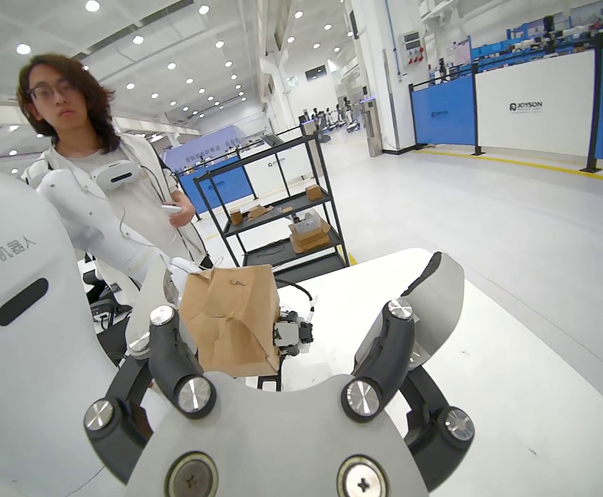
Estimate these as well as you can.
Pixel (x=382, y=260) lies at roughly 29.0 inches from the camera.
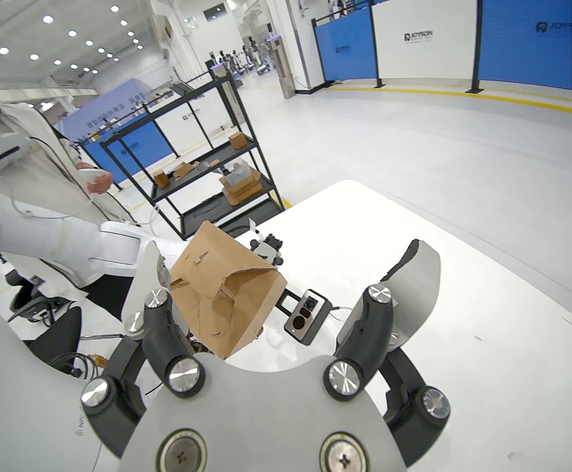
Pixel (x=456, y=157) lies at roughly 60.1 inches from the camera.
